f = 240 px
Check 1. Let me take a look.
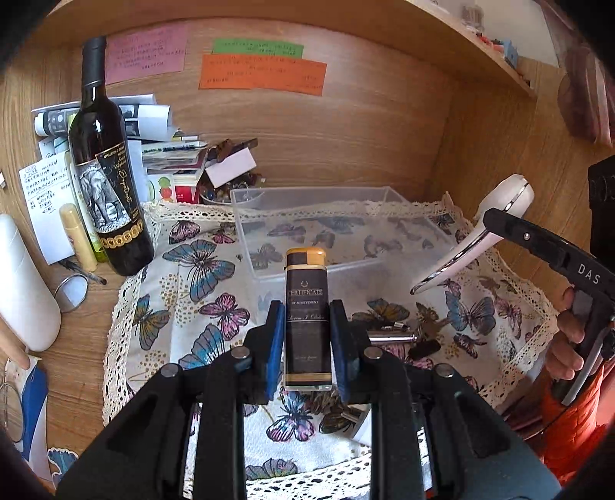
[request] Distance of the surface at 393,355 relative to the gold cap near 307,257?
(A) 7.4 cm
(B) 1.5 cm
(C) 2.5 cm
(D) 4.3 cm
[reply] A
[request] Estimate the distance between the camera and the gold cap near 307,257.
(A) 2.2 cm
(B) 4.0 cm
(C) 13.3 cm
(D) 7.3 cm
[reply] C
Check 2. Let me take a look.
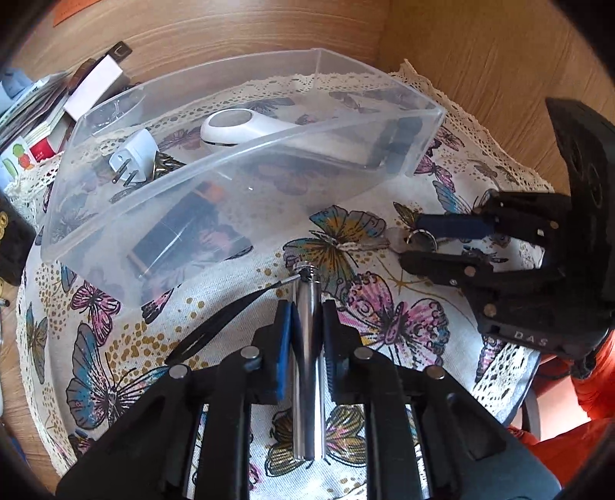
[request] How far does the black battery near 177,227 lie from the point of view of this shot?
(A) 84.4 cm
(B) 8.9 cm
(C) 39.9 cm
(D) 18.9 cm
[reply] B
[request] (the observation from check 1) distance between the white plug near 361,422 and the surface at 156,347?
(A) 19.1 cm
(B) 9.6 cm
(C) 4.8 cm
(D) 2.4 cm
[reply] A
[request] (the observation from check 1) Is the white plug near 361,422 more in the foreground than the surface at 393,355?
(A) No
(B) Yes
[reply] A
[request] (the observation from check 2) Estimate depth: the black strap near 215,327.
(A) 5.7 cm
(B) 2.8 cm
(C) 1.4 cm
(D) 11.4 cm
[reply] D
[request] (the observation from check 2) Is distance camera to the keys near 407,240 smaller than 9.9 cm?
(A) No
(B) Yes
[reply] A
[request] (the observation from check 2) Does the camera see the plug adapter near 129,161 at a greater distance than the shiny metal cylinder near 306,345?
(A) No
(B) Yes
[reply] B
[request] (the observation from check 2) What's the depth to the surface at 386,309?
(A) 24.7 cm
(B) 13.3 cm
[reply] B
